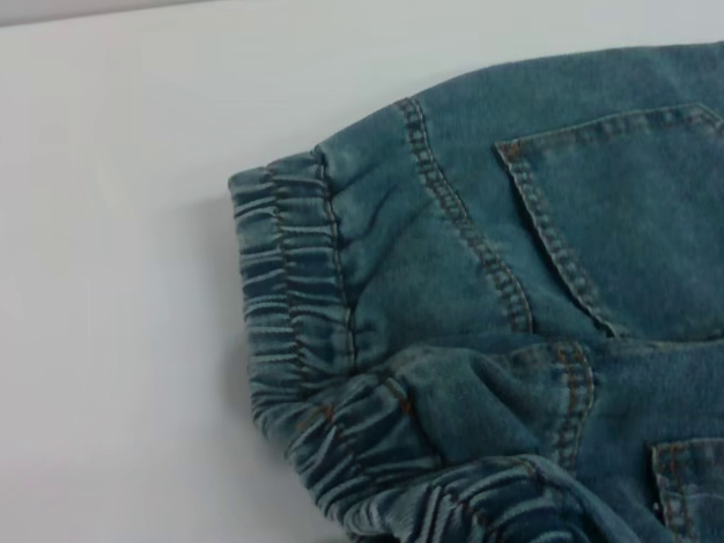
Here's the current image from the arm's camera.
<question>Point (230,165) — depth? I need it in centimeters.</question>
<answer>Roughly 33.1 cm.</answer>
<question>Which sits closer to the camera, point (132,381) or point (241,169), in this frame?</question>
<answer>Point (132,381), by the look of it.</answer>
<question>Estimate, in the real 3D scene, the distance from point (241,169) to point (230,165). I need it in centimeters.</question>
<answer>It comes to 0.5 cm.</answer>
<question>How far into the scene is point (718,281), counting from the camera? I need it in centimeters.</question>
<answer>It's roughly 31.5 cm from the lens.</answer>
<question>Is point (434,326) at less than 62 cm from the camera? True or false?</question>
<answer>True</answer>
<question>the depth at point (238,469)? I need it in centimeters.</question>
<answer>Its depth is about 26.3 cm.</answer>
